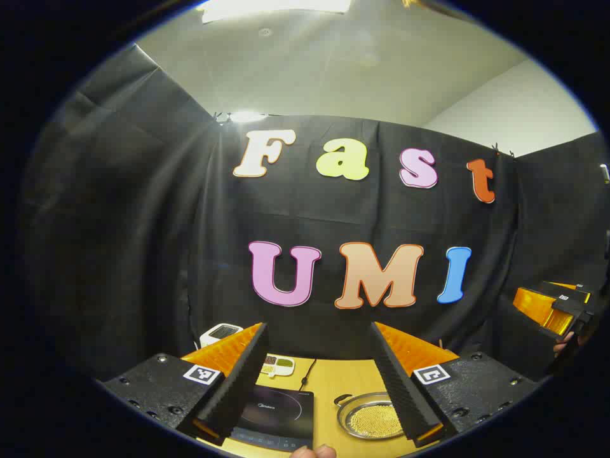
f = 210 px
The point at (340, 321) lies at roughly 74.1 centimeters from the camera.
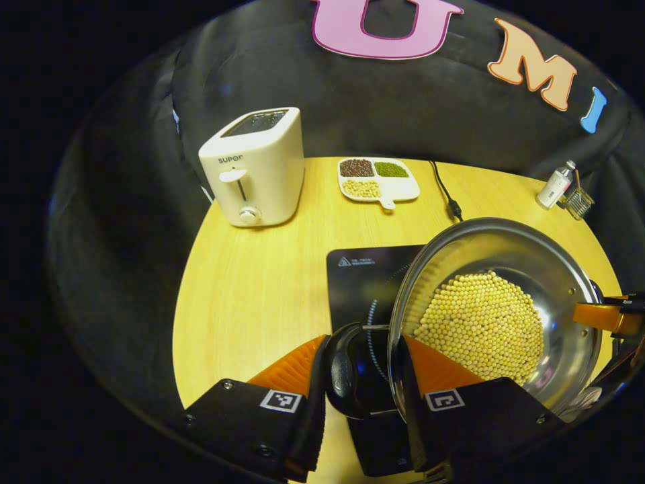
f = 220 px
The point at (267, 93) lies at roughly 32.5 centimeters from the camera.
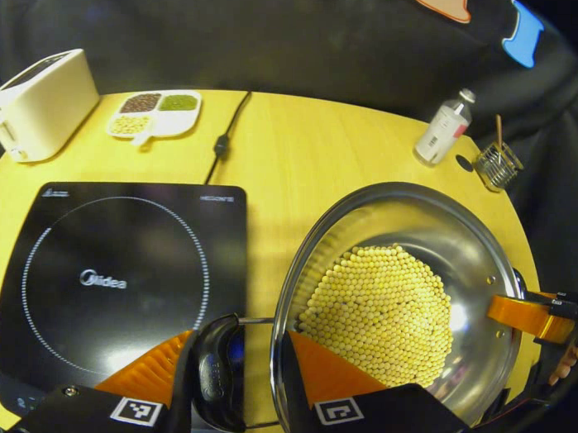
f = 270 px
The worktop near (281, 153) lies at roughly 38.8 centimeters from the camera.
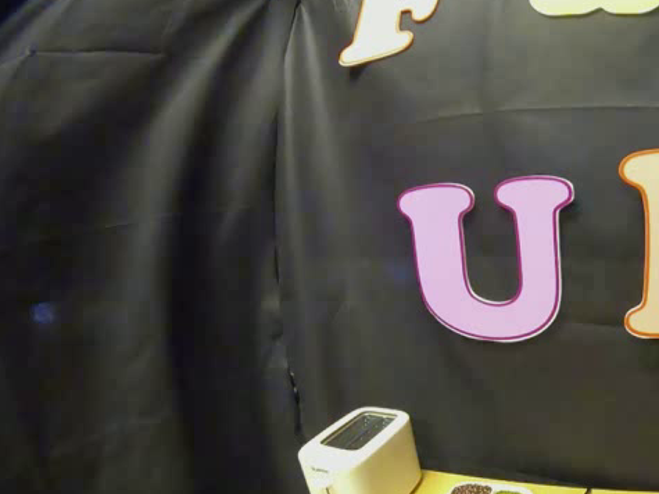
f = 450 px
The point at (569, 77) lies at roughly 55.3 centimeters from the camera.
